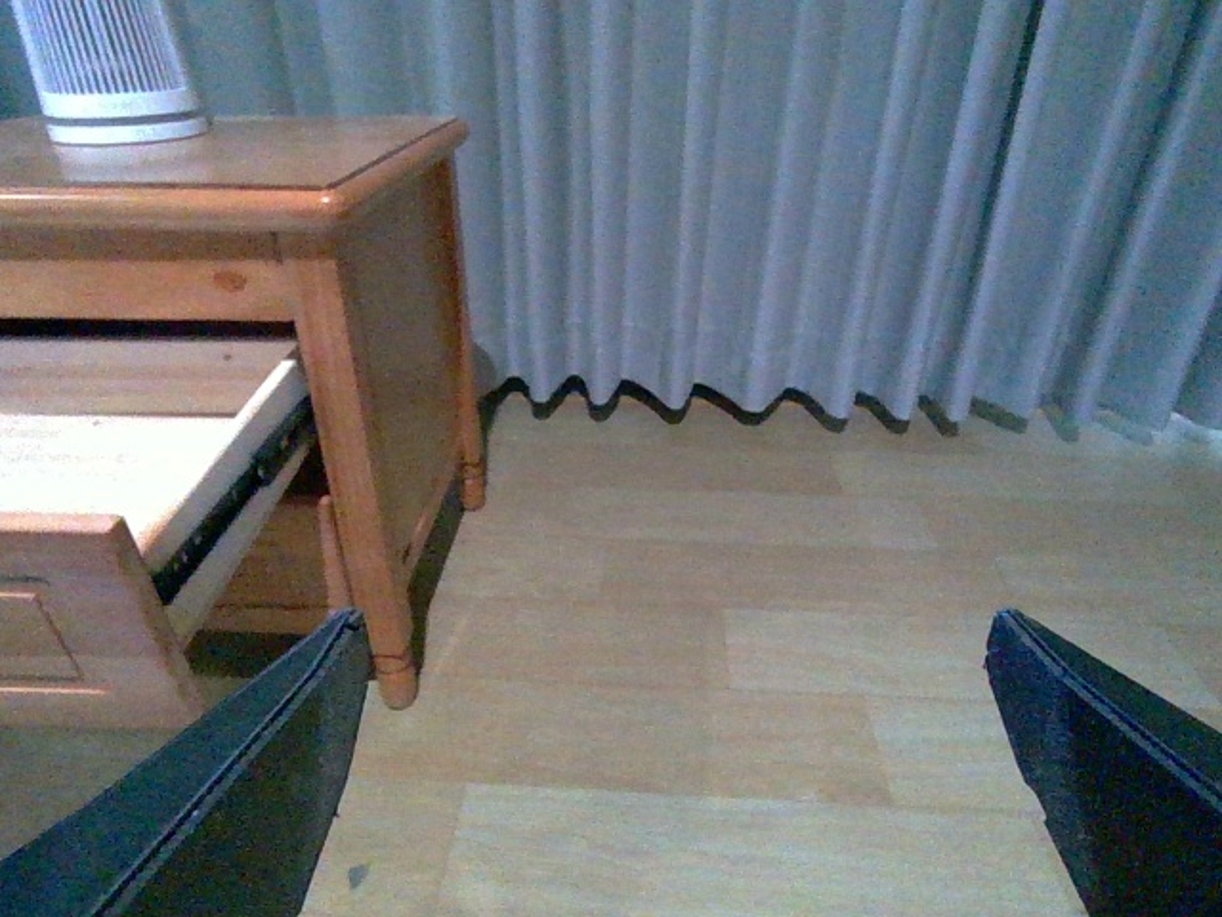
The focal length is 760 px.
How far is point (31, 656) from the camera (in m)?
0.357
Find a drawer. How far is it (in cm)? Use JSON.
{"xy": [149, 453], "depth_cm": 46.5}
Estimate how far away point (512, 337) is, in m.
1.194
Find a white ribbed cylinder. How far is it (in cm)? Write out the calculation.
Pixel: (111, 81)
Edges: (37, 86), (178, 47)
Size in pixels = √((178 - 37)² + (86 - 47)²) = 146 px
Actual size ≈ 12.0 cm
Depth = focal length · actual size / size in pixels = 760 · 12.0 / 146 = 62.5 cm
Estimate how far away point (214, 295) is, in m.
0.510
